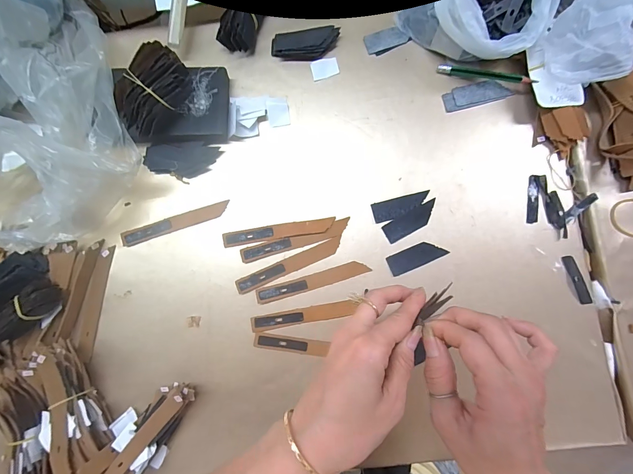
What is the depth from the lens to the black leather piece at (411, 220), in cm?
34.5
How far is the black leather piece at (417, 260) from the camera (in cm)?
34.3
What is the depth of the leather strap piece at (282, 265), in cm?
34.6
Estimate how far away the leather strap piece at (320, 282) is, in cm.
34.4
